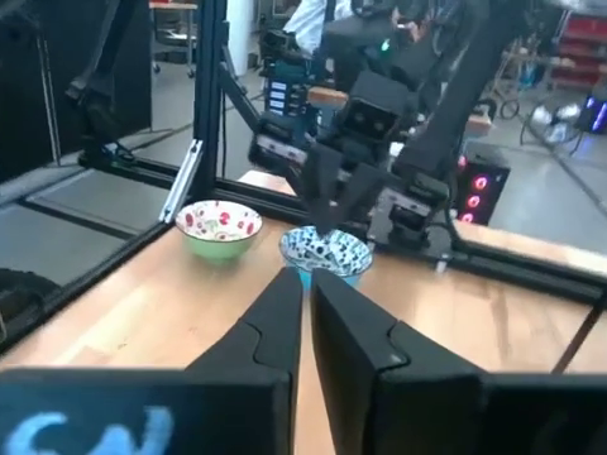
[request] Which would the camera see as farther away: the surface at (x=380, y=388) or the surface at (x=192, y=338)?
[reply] surface at (x=192, y=338)
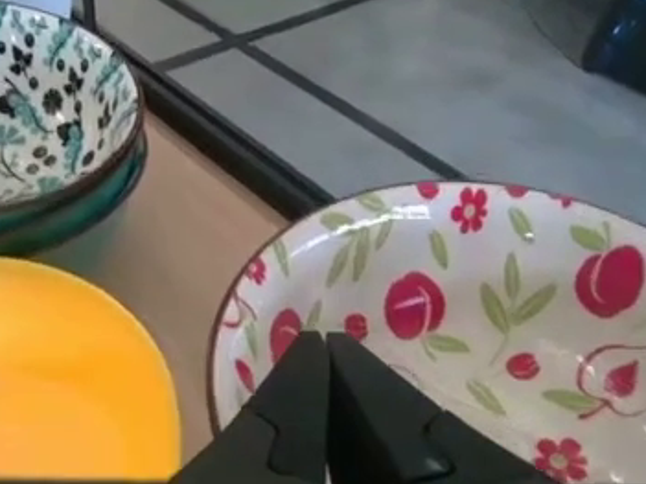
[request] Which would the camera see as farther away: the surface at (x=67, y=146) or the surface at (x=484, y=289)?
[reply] surface at (x=67, y=146)
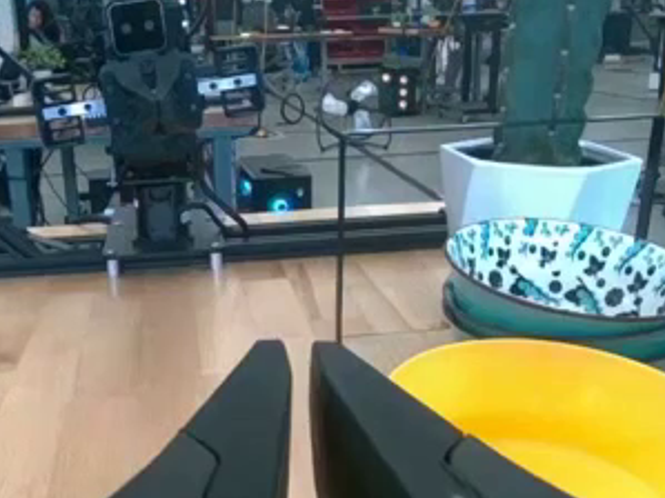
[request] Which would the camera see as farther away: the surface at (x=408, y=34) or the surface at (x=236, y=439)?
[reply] surface at (x=408, y=34)
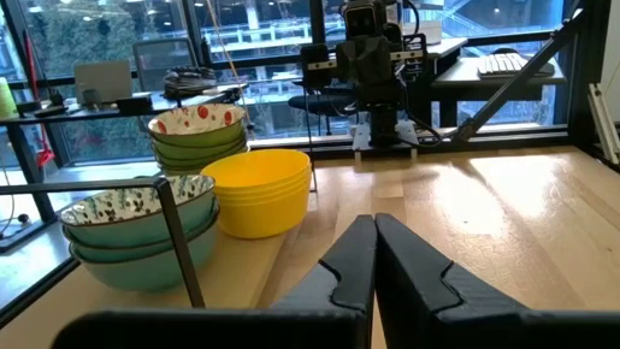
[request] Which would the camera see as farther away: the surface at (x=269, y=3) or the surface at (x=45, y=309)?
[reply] surface at (x=269, y=3)
